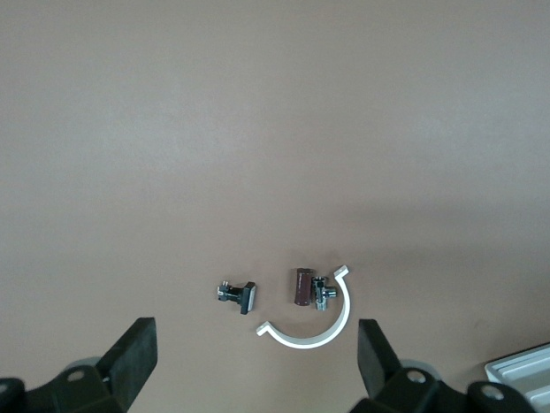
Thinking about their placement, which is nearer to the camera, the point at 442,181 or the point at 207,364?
the point at 442,181

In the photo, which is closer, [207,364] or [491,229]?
[491,229]

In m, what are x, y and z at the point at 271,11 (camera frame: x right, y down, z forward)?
(-0.007, -0.322, 0.563)

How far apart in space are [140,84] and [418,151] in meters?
0.49

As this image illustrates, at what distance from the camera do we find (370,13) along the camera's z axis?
22.09 inches

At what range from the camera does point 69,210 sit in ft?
2.00

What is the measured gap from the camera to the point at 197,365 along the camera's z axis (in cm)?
64.0

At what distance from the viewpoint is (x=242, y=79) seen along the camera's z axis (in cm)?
57.7

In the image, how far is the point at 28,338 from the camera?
0.64 meters

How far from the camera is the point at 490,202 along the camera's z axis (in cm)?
59.5

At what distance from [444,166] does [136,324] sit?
57.8 cm

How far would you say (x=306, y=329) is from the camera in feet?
2.06

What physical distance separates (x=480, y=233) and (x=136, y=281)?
2.048 ft

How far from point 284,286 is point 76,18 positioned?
22.71 inches

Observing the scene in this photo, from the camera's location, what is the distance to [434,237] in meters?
0.60

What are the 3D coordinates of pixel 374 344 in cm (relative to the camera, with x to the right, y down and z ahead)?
(3.7, 5.2, 12.7)

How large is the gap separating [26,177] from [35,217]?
0.07 metres

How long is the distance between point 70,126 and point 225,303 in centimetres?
41.3

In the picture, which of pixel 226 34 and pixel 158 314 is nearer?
pixel 226 34

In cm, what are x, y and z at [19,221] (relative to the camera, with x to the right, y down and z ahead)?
(-45.8, 2.7, 61.3)

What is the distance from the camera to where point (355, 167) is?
0.59 meters
